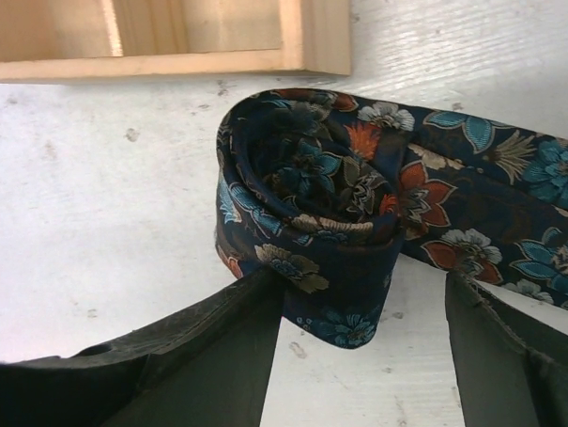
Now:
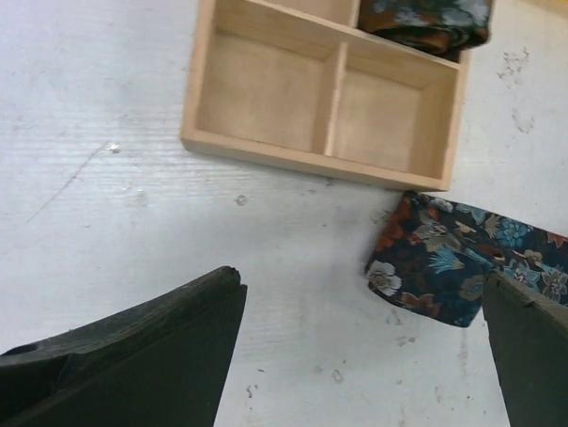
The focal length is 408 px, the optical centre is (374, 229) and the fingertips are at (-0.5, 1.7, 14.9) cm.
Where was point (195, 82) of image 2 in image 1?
out of view
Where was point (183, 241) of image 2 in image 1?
[97, 190]
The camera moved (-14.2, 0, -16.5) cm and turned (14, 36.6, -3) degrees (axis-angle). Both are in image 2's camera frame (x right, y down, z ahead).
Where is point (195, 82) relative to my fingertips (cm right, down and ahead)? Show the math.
Match in image 1: out of view, so can't triangulate
Estimated depth ≈ 20.4 cm
Right of the camera = (x − centre x) × depth / focal length = (195 − 374) × 20.4 / 408 = -8.9 cm
Down from the camera = (y − centre y) × depth / focal length = (82 − 229) × 20.4 / 408 = -7.3 cm
From the fingertips = (right, down, depth) − fingertips = (-8.9, -7.3, 20.4) − (-0.5, 1.7, 14.9) = (-8.4, -9.0, 5.5) cm
If I closed now, would that point be between the fingertips? no
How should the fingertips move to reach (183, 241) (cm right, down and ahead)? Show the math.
Match in image 1: (97, 190)
Lens distortion: small
Corrected for the turn = (97, 190) rotated by (-14, -36.6, 3) degrees = (-787, 263)
Disparity in x = -787 − 183 = -970 px
Pixels from centre = -787 − 374 = -1161 px
Depth = (focal length × move right − pixels from centre × move ahead) / disparity = (408 × (-14.2) − (-1161) × (-16.5)) / (-970) = (-5793.6 − 19156.5) / (-970) = -24950.1 / (-970) = 25.7 cm
Right of the camera = (x − centre x) × depth / focal length = (183 − 374) × 25.7 / 408 = -12.0 cm
Down from the camera = (y − centre y) × depth / focal length = (241 − 229) × 25.7 / 408 = 0.8 cm
From the fingertips = (right, down, depth) − fingertips = (-12.0, 0.8, 25.7) − (-0.5, 1.7, 14.9) = (-11.5, -0.9, 10.8) cm
If I closed now, would that point be between the fingertips? no
